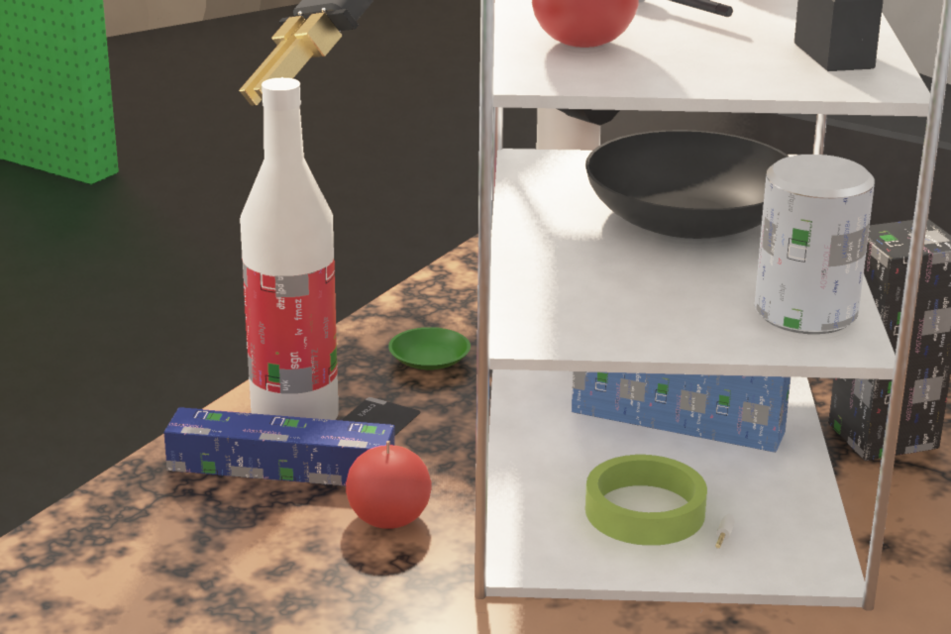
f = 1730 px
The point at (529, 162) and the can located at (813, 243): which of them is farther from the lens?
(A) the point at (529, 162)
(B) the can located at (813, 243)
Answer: A
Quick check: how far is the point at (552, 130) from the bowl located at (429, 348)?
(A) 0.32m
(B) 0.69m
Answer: A
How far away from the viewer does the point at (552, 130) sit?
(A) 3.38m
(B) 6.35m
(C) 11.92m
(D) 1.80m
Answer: D
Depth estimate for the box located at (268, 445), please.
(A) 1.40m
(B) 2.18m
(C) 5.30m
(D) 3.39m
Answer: A
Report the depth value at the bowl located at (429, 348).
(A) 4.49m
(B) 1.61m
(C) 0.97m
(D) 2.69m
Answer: B
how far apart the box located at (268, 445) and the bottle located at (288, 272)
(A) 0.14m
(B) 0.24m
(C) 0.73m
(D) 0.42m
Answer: A
